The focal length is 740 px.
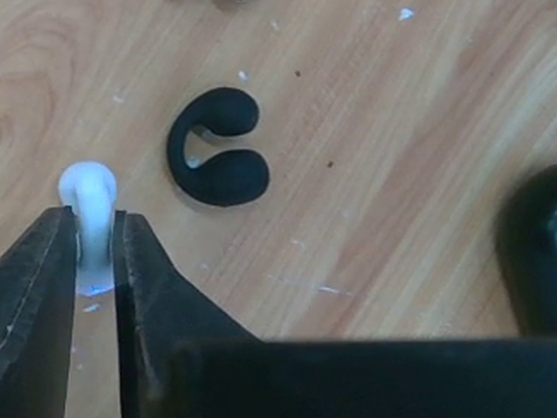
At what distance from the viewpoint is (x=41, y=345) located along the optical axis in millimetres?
95

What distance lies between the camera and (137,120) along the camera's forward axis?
16.6 centimetres

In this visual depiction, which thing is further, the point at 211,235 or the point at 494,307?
the point at 494,307

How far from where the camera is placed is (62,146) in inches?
6.25

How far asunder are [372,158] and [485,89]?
0.04m

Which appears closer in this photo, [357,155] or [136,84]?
[136,84]

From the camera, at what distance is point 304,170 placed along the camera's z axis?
0.618ft

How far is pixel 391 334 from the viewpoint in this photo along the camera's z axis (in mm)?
209

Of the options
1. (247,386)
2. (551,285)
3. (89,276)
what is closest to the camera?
(247,386)

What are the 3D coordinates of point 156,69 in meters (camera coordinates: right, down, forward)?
(-0.028, -0.032, 0.166)

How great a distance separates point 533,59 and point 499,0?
0.02 meters

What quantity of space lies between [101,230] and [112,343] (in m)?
0.03

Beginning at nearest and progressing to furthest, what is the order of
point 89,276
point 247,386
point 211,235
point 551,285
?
point 247,386, point 89,276, point 211,235, point 551,285

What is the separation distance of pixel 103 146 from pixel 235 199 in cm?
3.2

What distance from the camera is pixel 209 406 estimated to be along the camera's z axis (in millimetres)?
33

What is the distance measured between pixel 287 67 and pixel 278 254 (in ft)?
0.15

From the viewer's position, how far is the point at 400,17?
7.62 inches

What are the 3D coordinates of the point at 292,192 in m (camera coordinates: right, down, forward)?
(0.003, -0.004, 0.188)

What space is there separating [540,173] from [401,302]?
0.05m

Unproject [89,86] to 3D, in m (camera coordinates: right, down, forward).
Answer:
(-0.042, -0.027, 0.159)

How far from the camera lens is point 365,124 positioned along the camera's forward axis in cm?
19.4

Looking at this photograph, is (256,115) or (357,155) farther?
(357,155)

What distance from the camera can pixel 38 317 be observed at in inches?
3.61
